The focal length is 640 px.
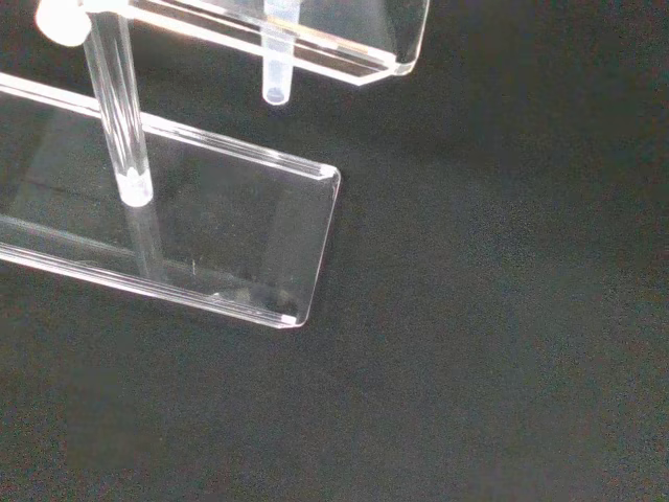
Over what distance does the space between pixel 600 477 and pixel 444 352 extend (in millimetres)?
96

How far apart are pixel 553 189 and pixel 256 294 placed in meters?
0.191

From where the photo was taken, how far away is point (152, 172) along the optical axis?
1.112ft

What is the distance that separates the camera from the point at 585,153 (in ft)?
1.318

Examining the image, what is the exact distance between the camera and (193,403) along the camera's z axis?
0.296 meters

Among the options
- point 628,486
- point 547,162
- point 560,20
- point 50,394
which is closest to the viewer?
point 50,394

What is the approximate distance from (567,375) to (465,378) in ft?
0.184

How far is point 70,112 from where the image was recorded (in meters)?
0.344

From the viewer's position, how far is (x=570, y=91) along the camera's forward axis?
42.1cm

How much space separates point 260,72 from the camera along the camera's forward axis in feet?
1.250

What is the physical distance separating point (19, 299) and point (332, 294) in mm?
149

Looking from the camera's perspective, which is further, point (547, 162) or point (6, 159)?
point (547, 162)

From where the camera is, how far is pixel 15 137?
0.333 metres

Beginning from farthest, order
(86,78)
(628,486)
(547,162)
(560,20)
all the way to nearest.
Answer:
(560,20), (547,162), (86,78), (628,486)

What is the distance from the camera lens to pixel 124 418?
0.288 meters

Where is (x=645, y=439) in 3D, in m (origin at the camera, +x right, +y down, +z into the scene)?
(0.158, 0.097, 0.331)

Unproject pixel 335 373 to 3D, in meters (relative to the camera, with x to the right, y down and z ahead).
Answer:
(-0.001, 0.060, 0.314)

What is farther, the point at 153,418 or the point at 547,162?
the point at 547,162

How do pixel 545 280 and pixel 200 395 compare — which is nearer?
pixel 200 395

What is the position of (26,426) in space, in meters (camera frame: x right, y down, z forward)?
(-0.135, 0.076, 0.280)

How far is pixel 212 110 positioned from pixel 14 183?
110 mm

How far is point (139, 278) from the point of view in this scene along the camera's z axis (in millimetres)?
314

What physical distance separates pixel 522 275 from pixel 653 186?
0.383 feet
